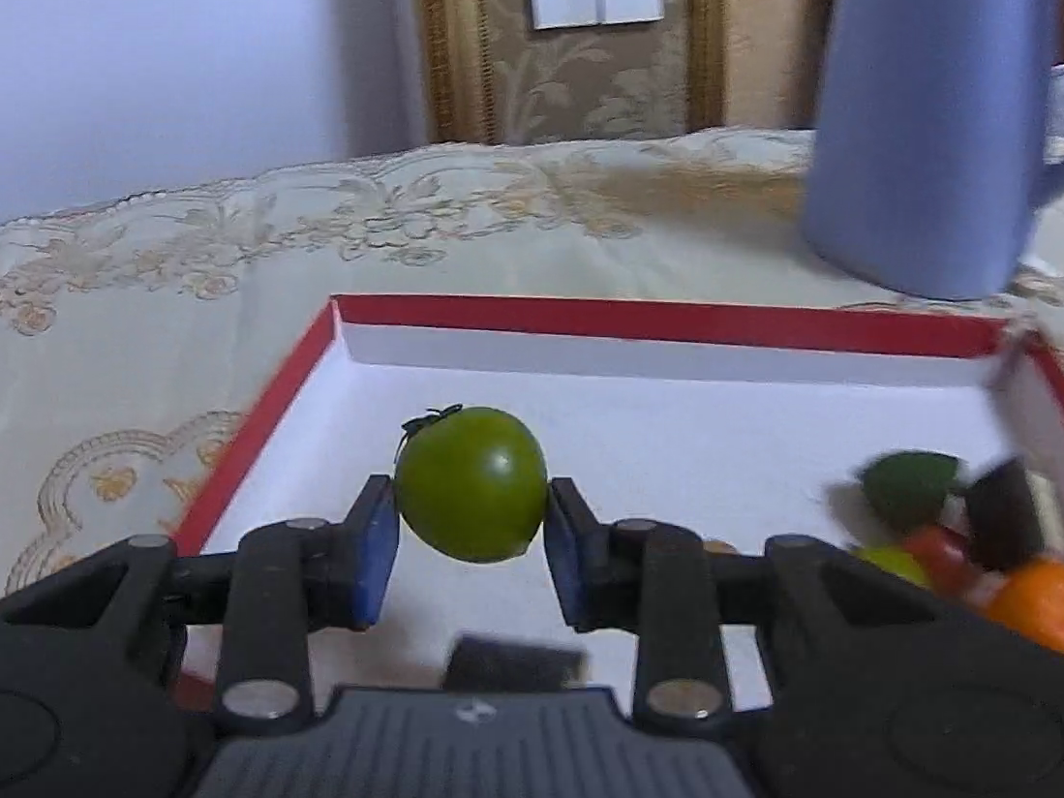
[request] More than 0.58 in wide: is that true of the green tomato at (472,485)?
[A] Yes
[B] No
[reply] A
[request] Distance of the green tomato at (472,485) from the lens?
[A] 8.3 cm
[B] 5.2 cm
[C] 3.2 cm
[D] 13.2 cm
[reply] D
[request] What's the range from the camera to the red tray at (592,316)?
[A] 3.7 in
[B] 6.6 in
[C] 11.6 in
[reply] C
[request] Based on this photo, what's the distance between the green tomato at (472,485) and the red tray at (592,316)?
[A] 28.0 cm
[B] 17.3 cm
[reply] B
